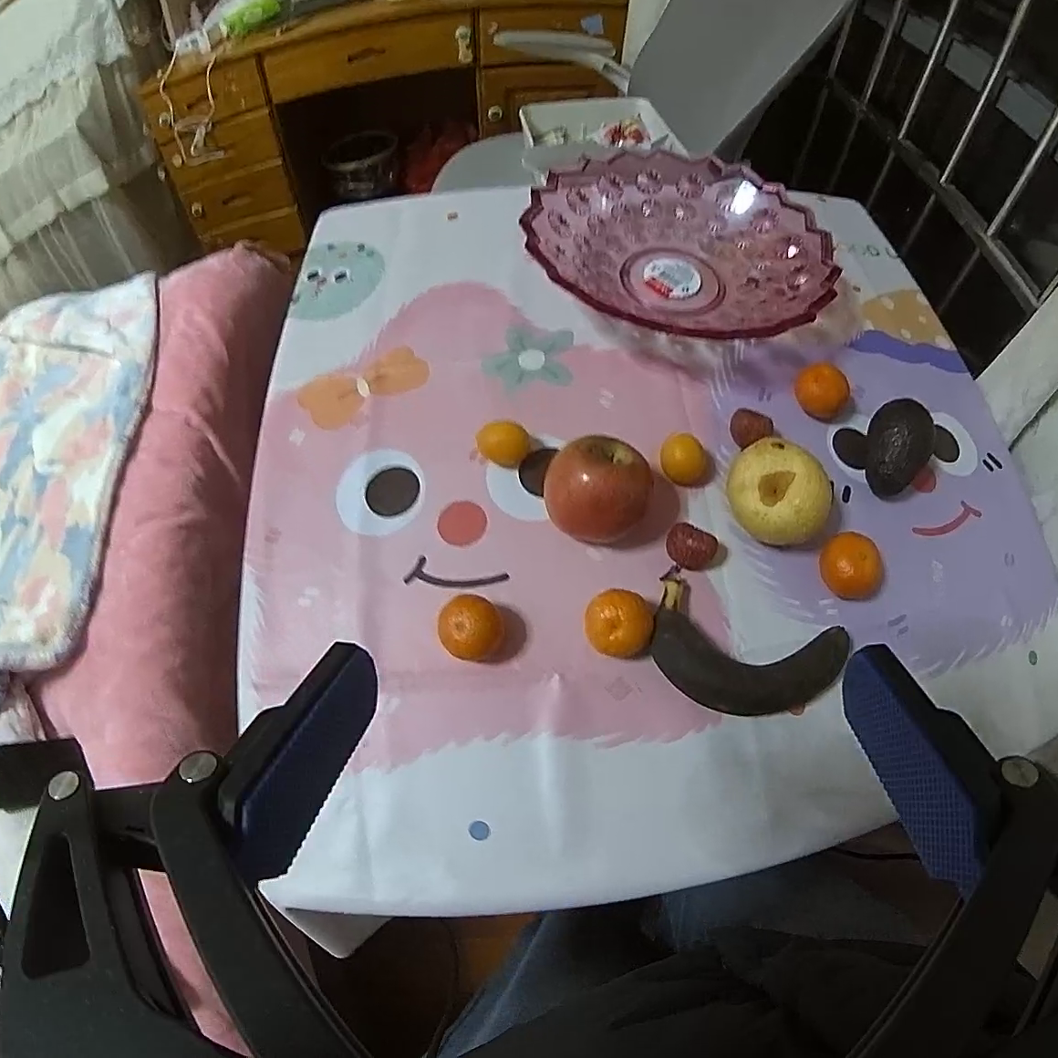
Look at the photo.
### If image x increased to the left instead, would the x of the dark avocado seen at <893, 448> minus the x of the red apple seen at <597, 490> be negative or positive?
Options: positive | negative
negative

### If you ran np.flipud on the photo, which side would the dark avocado seen at <893, 448> appear on, right or left?
Options: right | left
right

